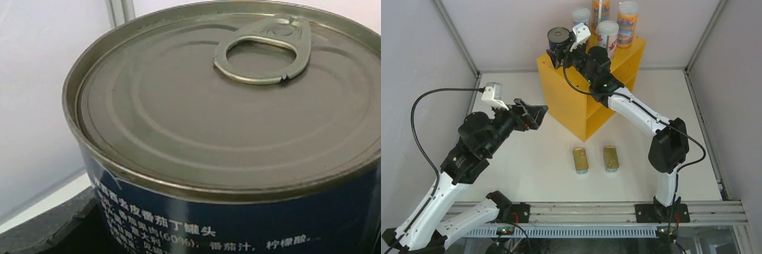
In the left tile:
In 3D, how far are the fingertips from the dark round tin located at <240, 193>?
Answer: 3.3 in.
